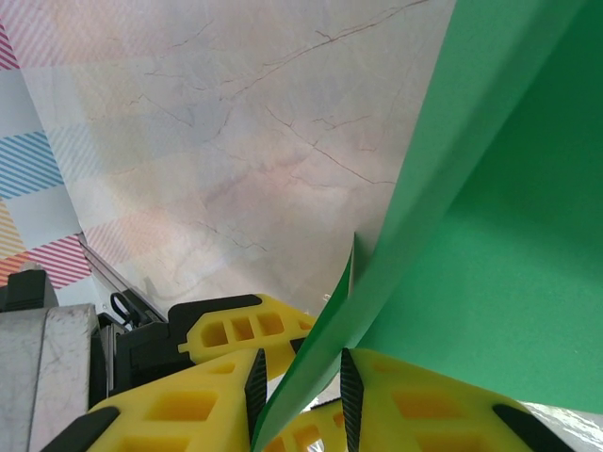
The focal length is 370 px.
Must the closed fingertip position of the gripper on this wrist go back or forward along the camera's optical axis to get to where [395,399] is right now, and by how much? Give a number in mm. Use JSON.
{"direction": "back", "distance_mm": 26}

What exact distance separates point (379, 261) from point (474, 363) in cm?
4.8

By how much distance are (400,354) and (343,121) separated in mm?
96

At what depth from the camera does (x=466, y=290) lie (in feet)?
0.390

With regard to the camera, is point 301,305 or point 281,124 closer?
point 281,124

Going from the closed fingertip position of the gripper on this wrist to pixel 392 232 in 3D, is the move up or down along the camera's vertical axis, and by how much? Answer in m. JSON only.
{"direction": "up", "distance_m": 0.033}

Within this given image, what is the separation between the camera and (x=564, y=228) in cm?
9.2

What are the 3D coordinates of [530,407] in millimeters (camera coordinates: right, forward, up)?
(78, 122, -60)

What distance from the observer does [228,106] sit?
0.182 metres

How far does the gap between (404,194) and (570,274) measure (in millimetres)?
52

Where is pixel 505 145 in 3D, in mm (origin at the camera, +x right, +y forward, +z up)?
(54, 95, 21)

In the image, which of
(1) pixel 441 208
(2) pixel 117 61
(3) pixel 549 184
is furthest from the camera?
(2) pixel 117 61

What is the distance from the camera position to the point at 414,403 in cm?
6.9

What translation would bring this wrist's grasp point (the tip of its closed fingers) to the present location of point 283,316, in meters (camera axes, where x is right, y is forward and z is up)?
(-0.007, 0.066, -0.003)

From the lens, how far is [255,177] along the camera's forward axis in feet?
0.615

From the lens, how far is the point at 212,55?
176mm

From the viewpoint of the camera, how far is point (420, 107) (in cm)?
11.2

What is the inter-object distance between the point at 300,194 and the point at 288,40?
63 millimetres

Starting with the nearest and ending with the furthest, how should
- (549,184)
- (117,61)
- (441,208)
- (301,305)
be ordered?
(549,184) → (441,208) → (301,305) → (117,61)

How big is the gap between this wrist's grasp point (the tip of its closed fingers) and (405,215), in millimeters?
64

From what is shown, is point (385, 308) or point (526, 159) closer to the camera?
point (526, 159)

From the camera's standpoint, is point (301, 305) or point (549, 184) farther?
point (301, 305)

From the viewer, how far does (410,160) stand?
12.0cm

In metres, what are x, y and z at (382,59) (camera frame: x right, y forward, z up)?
(0.027, 0.115, 0.052)

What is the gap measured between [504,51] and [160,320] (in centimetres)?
43.0

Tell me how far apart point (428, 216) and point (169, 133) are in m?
0.182

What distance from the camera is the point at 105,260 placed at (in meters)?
0.537
